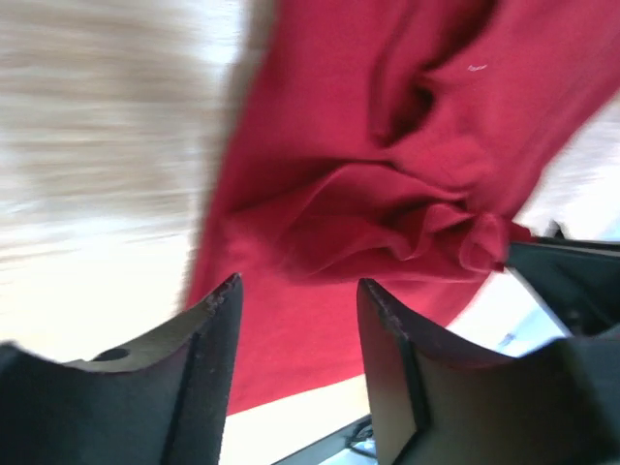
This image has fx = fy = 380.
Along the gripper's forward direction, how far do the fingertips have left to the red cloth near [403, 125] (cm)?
Still 6.4 cm.
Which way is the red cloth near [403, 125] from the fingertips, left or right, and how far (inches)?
Estimate: 1.8 in to the right.
